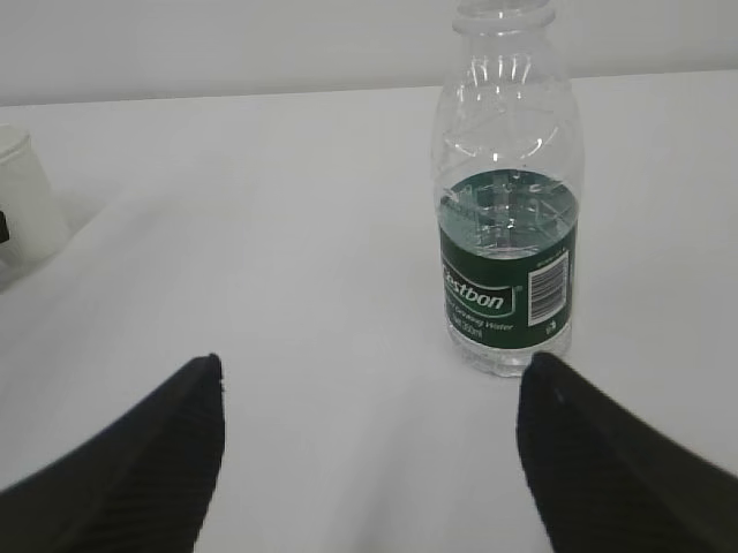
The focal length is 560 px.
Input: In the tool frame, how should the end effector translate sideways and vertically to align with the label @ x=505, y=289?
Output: 6.0 centimetres to the right, 3.6 centimetres down.
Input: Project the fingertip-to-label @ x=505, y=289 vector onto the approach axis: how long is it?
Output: Around 10.6 centimetres.
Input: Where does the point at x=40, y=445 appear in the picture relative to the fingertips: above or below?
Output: Below.
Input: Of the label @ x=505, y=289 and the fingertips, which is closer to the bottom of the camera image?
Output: The fingertips.
